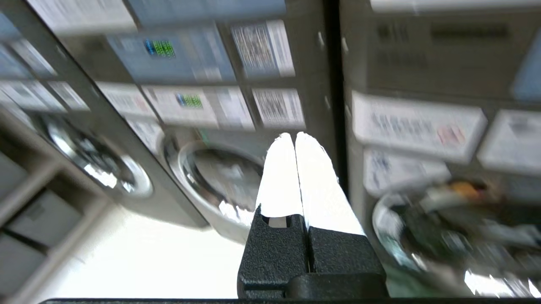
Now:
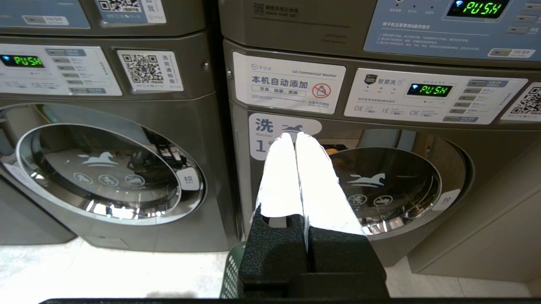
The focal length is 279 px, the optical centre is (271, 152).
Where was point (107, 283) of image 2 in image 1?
[228, 270]
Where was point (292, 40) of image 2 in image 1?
[416, 81]
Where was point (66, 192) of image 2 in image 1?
[207, 193]
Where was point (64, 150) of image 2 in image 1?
[210, 163]
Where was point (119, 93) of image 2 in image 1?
[250, 121]
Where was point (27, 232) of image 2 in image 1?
[178, 215]
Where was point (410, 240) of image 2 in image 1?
out of view
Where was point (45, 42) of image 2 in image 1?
[203, 84]
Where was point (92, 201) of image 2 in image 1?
[222, 201]
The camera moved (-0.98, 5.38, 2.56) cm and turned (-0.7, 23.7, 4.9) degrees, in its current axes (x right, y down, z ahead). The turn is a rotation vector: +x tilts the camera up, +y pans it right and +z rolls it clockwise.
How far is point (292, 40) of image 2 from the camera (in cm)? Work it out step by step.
Match in image 1: (416, 81)
Lens distortion: small
Corrected for the turn = (416, 81) rotated by (0.7, -23.7, -4.9) degrees = (284, 79)
Shift in y = 79 - 40 = 39 px
Pixels from centre = 79 - 152 = -73 px
Depth = (focal length * move down - pixels from centre * move ahead) / shift = (279 * 5.38 - (-73) * 2.56) / 39 = (1501.02 - (-186.88)) / 39 = 1687.9 / 39 = 43.3 cm
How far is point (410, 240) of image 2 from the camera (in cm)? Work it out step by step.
Match in image 1: out of view, so can't triangulate
Estimated depth ~ 96.6 cm
